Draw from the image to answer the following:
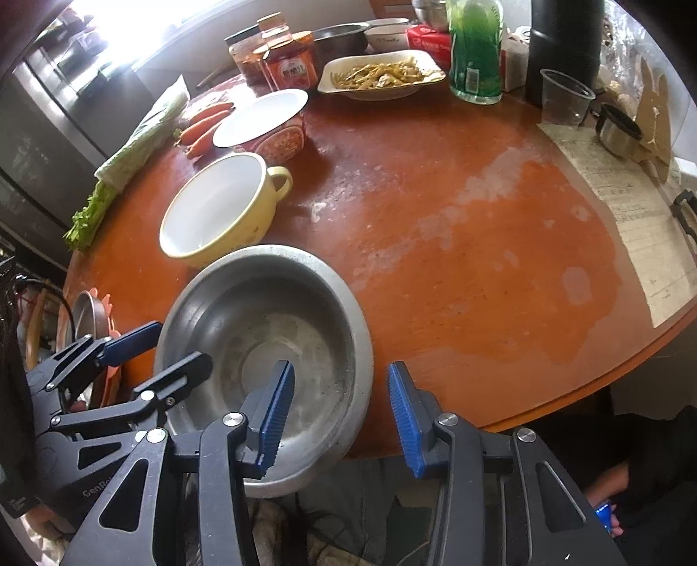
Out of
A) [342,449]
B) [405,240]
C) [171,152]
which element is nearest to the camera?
[342,449]

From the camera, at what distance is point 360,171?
0.227m

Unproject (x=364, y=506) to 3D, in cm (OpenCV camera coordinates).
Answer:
(2.8, 29.0, 28.9)

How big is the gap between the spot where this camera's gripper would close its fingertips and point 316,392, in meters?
0.044

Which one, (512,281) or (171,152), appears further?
(171,152)

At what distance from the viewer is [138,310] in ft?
0.767

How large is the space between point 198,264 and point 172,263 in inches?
3.74

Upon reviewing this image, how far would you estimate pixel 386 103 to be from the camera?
0.882 ft

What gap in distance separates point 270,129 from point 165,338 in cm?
19.5

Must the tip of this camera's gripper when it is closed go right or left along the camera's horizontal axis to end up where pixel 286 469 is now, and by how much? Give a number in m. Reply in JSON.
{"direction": "left", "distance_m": 0.032}

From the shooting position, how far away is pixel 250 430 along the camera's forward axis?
0.072 metres

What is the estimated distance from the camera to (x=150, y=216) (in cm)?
30.0

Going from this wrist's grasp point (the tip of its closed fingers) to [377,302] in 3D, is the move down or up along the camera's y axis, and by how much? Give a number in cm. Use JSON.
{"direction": "up", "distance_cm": 3.3}

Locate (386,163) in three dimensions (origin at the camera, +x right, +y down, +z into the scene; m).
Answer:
(0.038, -0.123, 0.224)

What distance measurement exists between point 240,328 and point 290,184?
0.404ft

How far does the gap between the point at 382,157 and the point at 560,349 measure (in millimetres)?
220

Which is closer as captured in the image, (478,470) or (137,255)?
(478,470)

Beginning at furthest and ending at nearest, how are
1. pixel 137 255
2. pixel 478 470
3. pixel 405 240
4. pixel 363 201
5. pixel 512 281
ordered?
pixel 137 255 > pixel 363 201 > pixel 405 240 > pixel 512 281 > pixel 478 470

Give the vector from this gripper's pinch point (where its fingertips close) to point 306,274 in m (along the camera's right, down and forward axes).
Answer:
(-0.022, -0.049, 0.015)

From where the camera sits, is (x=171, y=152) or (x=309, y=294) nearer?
(x=309, y=294)

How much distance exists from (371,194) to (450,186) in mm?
67

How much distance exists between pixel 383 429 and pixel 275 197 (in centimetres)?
18.9

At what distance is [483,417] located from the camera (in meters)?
0.133

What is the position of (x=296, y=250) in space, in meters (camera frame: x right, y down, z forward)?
(-0.027, -0.026, 0.146)

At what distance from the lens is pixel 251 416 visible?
80mm

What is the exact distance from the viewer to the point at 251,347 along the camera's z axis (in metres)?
0.183

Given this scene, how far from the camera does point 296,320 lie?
6.98 inches
